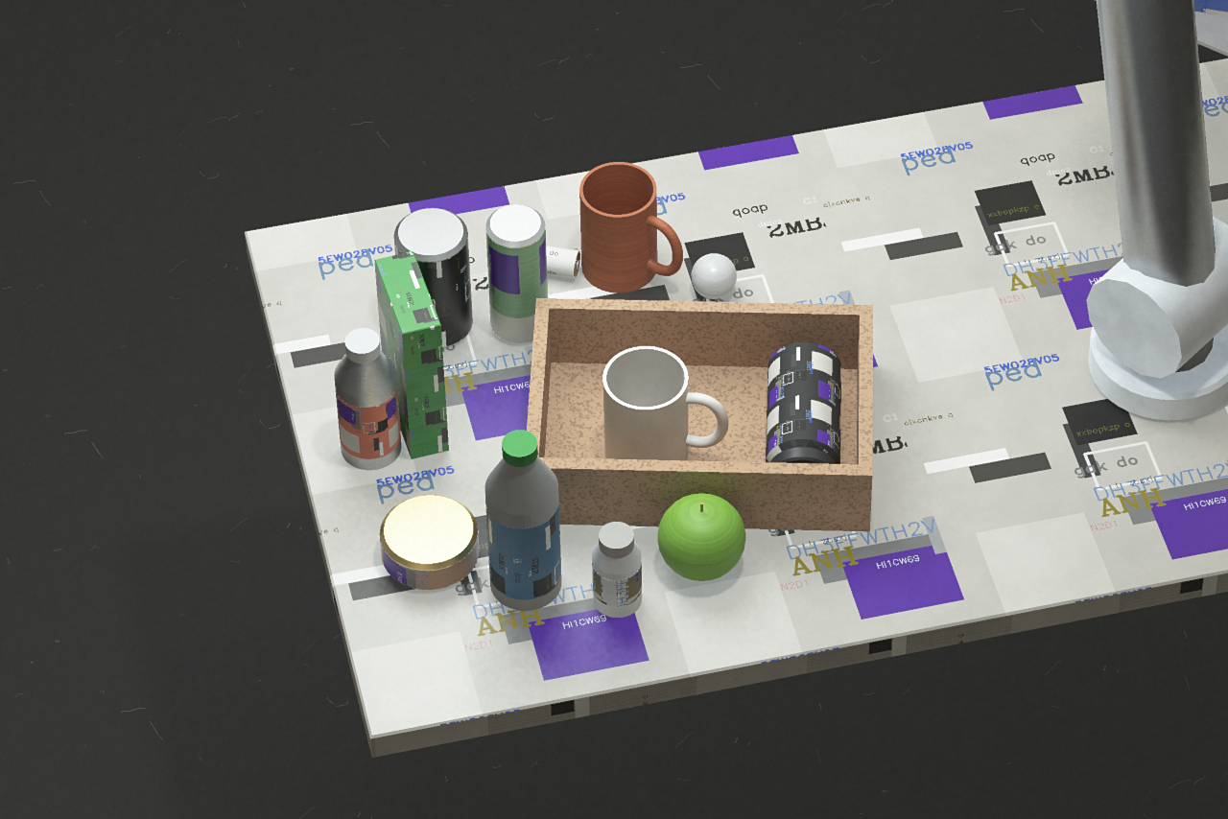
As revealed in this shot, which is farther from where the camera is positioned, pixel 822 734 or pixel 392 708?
pixel 822 734

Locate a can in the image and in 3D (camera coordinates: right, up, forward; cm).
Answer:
(441, 266), at (-15.3, 12.7, 393.2)

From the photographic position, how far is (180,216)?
499.3cm

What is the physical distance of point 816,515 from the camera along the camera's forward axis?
12.638ft

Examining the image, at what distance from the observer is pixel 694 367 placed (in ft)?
13.097

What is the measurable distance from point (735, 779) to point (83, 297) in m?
0.977

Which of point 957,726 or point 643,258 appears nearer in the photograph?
point 643,258

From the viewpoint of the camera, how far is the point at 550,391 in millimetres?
3975

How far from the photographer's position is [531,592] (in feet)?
12.447

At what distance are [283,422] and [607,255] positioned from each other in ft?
2.798

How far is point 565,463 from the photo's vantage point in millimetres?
3823

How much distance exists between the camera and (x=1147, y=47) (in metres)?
3.692

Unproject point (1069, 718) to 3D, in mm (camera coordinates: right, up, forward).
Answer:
(462, -314, 4503)

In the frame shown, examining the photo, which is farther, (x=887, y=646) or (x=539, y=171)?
(x=539, y=171)

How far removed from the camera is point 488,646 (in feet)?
12.422

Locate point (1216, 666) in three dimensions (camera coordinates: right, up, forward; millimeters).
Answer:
(618, -263, 4546)

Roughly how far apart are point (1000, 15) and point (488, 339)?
1.359m

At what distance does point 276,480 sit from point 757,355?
0.904 meters
